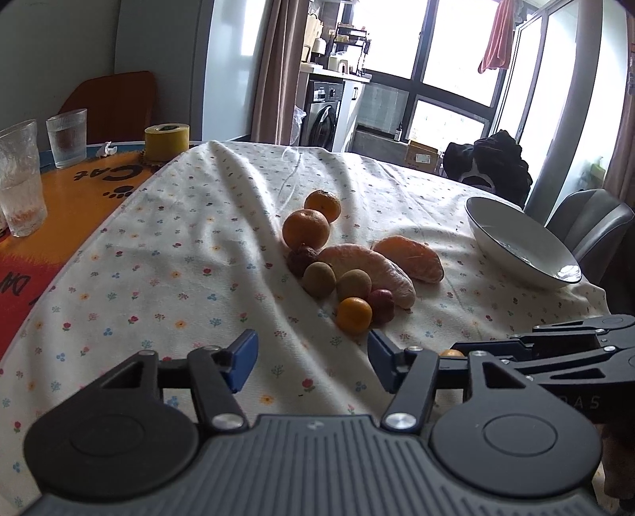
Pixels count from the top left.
From where this photo was taken, how far away is point (544, 185) in centimeters? No need to be exact. Just the number.

105

Find the depth of point (380, 143). Answer in centimeters. No need to be exact. Just the number.

264

What's the depth to point (484, 166) in centimeters? No need to be exact. Just the number.

110

Estimate depth: point (211, 241). Answer in centimeters. No need to be exact. Just the number.

26

How far does point (466, 162) lie from the point of view of this shot in centimeters? No need to be exact. Just the number.

115

Could you estimate how far point (261, 60) is from the camera in centimeters? No need to be exact. Just the number.

98

What depth would a depth sensor at the camera report for point (555, 243) in centimeters? No need to be exact. Just the number.

35

